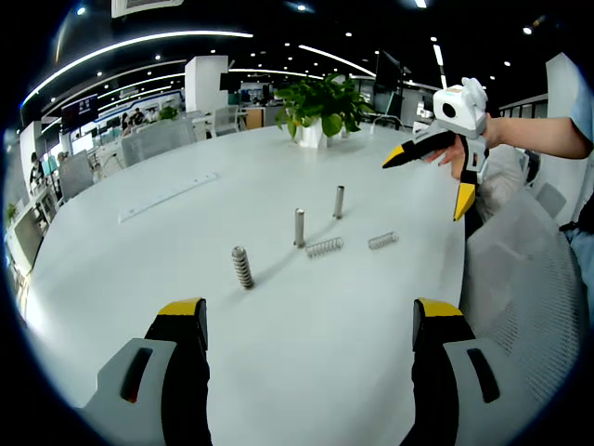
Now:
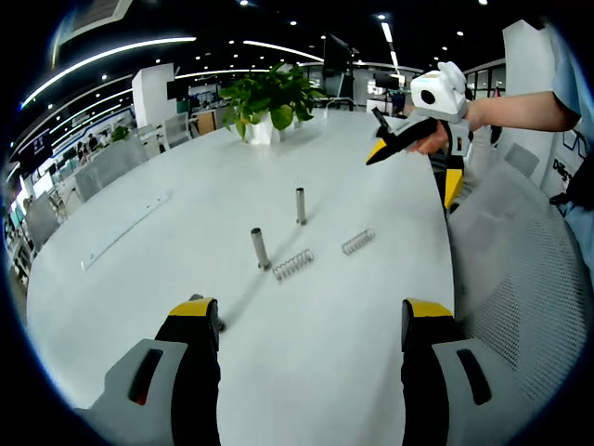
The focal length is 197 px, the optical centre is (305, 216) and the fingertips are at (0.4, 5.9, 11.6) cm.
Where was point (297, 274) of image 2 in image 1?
[326, 256]
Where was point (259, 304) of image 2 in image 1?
[289, 273]
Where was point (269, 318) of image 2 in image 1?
[295, 286]
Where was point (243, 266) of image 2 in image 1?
[280, 241]
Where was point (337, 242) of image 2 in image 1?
[365, 238]
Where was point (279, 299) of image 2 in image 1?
[308, 275]
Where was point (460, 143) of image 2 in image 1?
[476, 159]
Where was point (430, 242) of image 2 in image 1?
[446, 254]
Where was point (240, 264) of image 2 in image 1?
[278, 240]
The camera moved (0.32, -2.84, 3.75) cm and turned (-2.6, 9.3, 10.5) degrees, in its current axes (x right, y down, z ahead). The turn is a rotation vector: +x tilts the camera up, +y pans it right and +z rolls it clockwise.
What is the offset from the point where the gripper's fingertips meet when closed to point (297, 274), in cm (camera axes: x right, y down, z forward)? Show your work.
In image 1: (326, 256)
Lens distortion: small
Corrected for the turn = (326, 256) rotated by (2.6, -9.3, -10.5) degrees = (300, 245)
Parallax in y = 245 - 274 = -29 px
Pixels from centre = 245 - 216 = 29 px
Depth = (focal length · move down - pixels from centre · move ahead) / parallax = (197 · (-2.84) - 29 · 3.75) / (-29) = (-559.48 - 108.75) / (-29) = -668.23 / (-29) = 23.0 cm
Right of the camera = (x - centre x) · depth / focal length = (297 - 305) · 23.0 / 197 = -0.9 cm
Down from the camera = (y - centre y) · depth / focal length = (274 - 216) · 23.0 / 197 = 6.8 cm
From the fingertips = (right, down, depth) - fingertips = (-0.9, 6.8, 23.0) - (0.4, 5.9, 11.6) = (-1.3, 0.9, 11.4) cm
If I closed now, would that point be between the fingertips? no
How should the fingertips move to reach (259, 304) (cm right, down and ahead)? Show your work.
In image 1: (289, 273)
Lens distortion: too large to triangulate
Depth ≈ 19.2 cm
Right of the camera ≈ -4.9 cm
Down from the camera ≈ 9.3 cm
From the fingertips = (right, down, depth) - fingertips = (-4.9, 9.3, 19.2) - (0.4, 5.9, 11.6) = (-5.3, 3.4, 7.6) cm
If I closed now, would that point be between the fingertips? no
